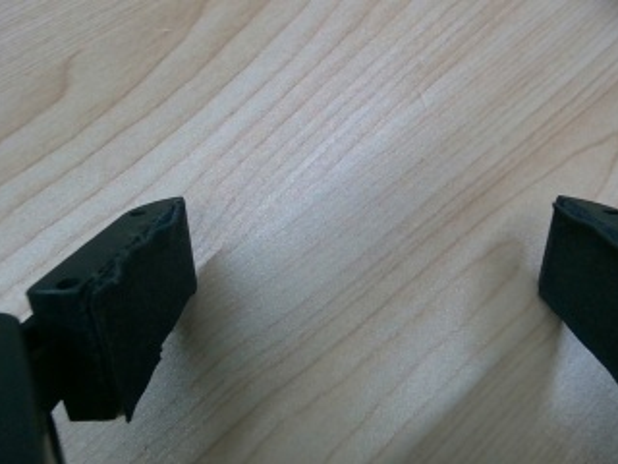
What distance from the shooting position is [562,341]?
91mm

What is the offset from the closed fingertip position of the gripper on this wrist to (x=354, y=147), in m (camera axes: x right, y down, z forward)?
(0.000, -0.019, 0.008)

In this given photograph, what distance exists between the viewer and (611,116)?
0.115 m

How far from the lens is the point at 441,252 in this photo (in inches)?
3.99

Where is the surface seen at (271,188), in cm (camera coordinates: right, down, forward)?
(-1.0, -1.1, 11.1)

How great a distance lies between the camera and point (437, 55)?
5.01 inches

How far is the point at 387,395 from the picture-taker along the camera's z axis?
3.51 inches

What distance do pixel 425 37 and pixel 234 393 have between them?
0.383ft

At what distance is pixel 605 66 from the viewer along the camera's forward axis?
0.401ft

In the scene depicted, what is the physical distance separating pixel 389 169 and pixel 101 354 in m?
0.079

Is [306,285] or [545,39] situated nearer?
[306,285]

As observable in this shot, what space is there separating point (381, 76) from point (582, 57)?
64mm

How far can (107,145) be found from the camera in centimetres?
12.0

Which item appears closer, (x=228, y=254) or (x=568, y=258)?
(x=568, y=258)

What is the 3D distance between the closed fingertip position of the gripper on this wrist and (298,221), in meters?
0.015

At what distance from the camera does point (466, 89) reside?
12.1 centimetres

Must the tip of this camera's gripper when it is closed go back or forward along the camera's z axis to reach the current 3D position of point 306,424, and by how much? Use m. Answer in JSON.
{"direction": "back", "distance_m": 0.019}

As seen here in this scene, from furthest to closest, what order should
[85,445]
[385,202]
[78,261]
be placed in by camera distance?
[385,202] > [85,445] > [78,261]

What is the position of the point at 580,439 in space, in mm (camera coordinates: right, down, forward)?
(57, 44, 83)

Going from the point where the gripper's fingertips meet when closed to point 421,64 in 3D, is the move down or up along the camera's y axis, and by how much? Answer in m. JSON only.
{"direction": "up", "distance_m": 0.047}

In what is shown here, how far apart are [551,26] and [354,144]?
0.080m

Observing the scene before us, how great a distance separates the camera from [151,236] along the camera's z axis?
76 millimetres

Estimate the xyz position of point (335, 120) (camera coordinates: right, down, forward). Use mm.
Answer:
(8, -32, 119)

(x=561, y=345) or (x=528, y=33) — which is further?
(x=528, y=33)

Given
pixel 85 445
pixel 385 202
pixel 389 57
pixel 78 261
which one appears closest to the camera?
pixel 78 261

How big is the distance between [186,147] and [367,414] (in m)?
0.083

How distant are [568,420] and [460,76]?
0.314 feet
